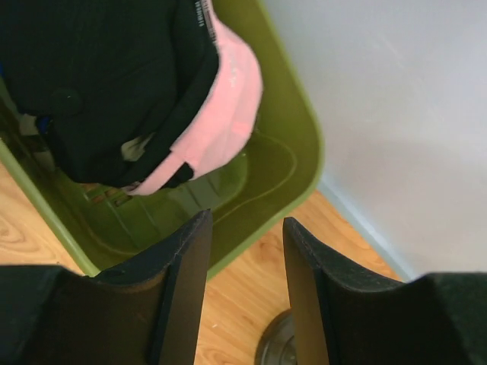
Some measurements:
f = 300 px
> To bring the pink hat at (217, 134) horizontally closer to the black hat at (119, 71), is moving it rightward in the image the wrong way?
Yes.
> Is the black hat at (119, 71) farther from the right or left edge of the photo?
Right.
> If the camera pans left, will the olive-green bin at (103, 226) drift toward the middle of the frame?
Yes.
